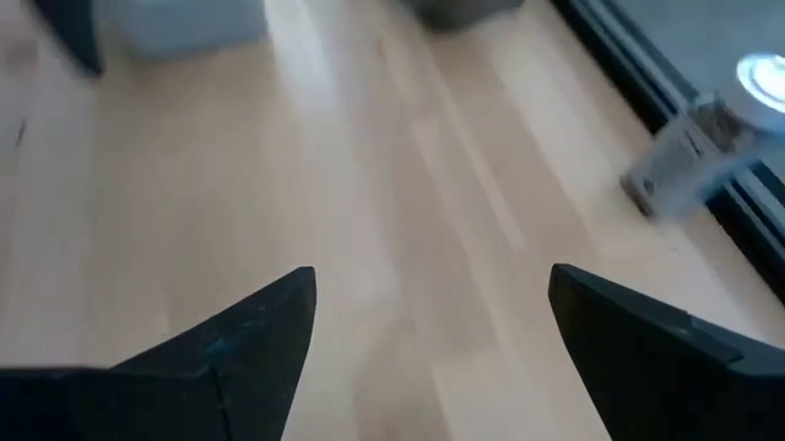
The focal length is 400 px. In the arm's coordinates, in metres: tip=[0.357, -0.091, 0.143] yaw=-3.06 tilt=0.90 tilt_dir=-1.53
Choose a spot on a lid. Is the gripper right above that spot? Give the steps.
Lid: pixel (753, 96)
Where the gripper would land: (398, 381)
Offset right in the picture ≈ 0.181 m
Offset up in the picture ≈ 0.124 m
Picture right, in the arm's axes = (cos(yaw), sin(yaw)) = (cos(-3.06), sin(-3.06)) = (-0.997, -0.082)
Picture up, in the arm's axes = (-sin(yaw), cos(yaw)) = (0.082, -0.997)
Move = offset right × picture right + offset up × picture up = 0.181 × (-0.997, -0.082) + 0.124 × (0.082, -0.997) = (-0.170, -0.138) m
New position = tip + move = (0.357, -0.091) + (-0.170, -0.138) = (0.187, -0.229) m
Distance to move = √((-0.170)² + (-0.138)²) = 0.219 m
Lined up (within 0.02 m)? 0.219 ≥ 0.02, so no
